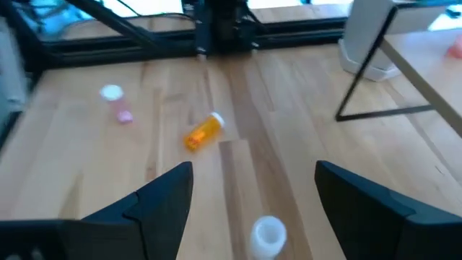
[request] The white bottle near x=268, y=235 — how much sideways and how much up or down to line up?
[reply] Right: 2.0 cm, down: 11.0 cm
[request] How far apart sideways are the gripper tips and the orange bottle near x=207, y=129, and in what direction?
[reply] Left: 5.2 cm
[request] Does aligning the hand with the pink bottle near x=111, y=92 involve moving right?
[reply] No
[request] What's the depth of the white bottle near x=268, y=235 in this frame?
[reply] 21.3 cm
[request] How far must the end effector move forward until its tips are level with the orange bottle near x=207, y=129?
[reply] 22.8 cm
